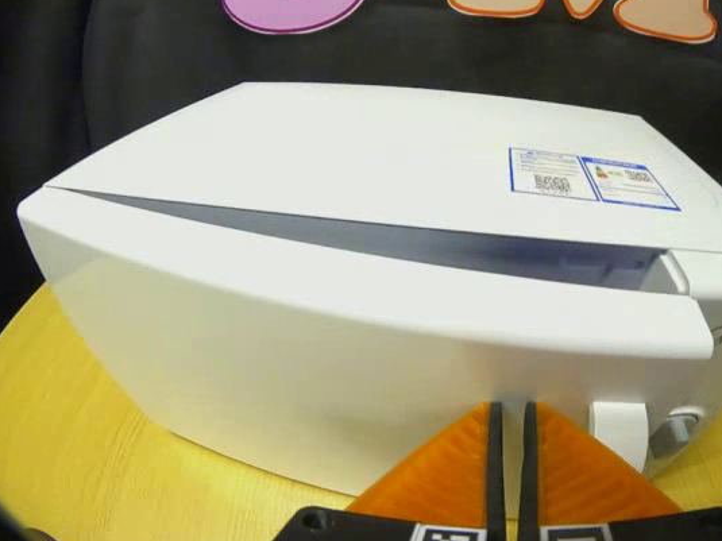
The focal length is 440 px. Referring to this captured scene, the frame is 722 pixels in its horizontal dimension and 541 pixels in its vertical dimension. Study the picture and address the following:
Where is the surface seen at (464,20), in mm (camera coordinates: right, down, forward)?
(105, -353, 445)

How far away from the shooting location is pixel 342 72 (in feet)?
1.810

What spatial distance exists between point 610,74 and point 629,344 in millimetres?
496

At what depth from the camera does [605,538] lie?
59 millimetres

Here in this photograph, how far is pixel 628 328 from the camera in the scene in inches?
4.14

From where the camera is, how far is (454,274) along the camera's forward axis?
131 millimetres

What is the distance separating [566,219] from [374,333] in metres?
0.091

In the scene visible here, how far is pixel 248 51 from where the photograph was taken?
58.2 centimetres

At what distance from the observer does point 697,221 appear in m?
0.145

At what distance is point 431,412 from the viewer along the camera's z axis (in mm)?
150

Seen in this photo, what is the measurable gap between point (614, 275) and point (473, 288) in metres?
0.067

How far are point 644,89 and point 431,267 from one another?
0.504 metres

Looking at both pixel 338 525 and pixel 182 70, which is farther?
pixel 182 70

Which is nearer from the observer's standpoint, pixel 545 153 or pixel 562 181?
pixel 562 181

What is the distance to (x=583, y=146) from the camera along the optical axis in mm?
221

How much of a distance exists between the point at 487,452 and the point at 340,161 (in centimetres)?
15.9

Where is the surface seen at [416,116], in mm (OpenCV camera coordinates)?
(32, -114, 266)

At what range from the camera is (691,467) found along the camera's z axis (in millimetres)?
246

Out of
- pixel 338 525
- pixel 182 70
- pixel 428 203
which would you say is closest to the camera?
pixel 338 525

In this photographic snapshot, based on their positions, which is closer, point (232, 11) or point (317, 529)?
point (317, 529)

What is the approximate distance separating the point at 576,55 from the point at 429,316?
19.60 inches

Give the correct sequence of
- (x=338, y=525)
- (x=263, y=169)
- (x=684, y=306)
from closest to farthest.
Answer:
(x=338, y=525) → (x=684, y=306) → (x=263, y=169)

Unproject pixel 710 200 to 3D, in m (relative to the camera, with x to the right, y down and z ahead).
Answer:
(0.171, -0.037, 0.159)
